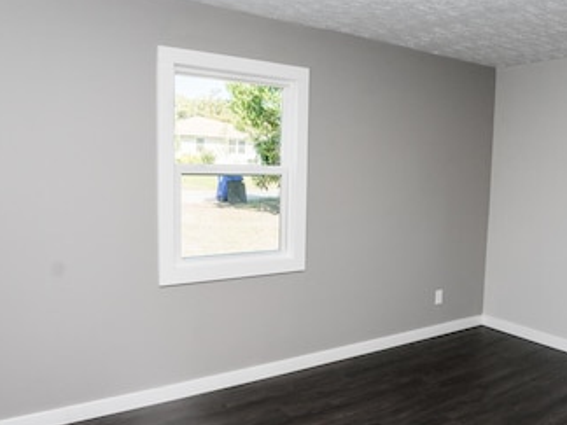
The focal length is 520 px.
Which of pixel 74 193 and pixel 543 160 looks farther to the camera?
pixel 543 160

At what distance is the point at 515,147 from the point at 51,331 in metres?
3.98

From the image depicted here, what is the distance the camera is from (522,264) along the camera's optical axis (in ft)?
15.1

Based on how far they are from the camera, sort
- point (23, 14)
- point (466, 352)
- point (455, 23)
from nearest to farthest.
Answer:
point (23, 14)
point (455, 23)
point (466, 352)

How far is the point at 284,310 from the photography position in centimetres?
378

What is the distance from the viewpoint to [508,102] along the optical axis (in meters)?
4.67

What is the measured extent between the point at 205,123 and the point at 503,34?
2136 millimetres

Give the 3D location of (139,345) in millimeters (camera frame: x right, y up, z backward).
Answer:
(-863, -808, -3233)

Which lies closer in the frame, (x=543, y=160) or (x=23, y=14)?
(x=23, y=14)

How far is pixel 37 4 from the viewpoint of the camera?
285 cm

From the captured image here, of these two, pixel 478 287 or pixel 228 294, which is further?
pixel 478 287

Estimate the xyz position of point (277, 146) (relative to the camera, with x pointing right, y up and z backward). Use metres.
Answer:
(-0.03, 0.48, -3.78)

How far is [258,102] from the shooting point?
368 centimetres

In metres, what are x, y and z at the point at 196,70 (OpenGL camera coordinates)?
(-0.53, 0.89, -3.35)

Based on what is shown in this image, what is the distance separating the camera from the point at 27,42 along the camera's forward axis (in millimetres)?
2839

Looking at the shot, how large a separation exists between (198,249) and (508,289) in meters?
2.95

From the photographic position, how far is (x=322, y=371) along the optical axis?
3.82m

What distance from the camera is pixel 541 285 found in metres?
4.43

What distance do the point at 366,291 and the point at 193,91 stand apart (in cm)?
202

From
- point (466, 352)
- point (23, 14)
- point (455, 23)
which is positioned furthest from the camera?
point (466, 352)

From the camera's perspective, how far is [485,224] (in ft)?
15.9

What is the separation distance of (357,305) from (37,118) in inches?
101

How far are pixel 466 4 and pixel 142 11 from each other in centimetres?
186
